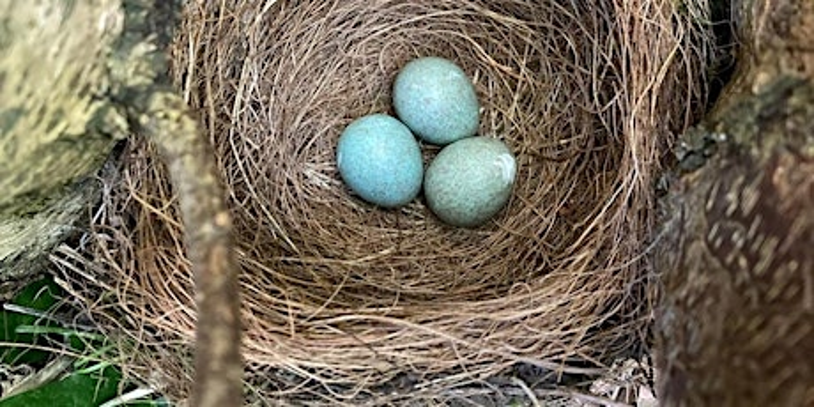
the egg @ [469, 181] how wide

roughly 2 centimeters

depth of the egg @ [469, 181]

It's roughly 49 centimeters from the lens.

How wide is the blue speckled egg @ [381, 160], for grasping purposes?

2 centimeters or so.

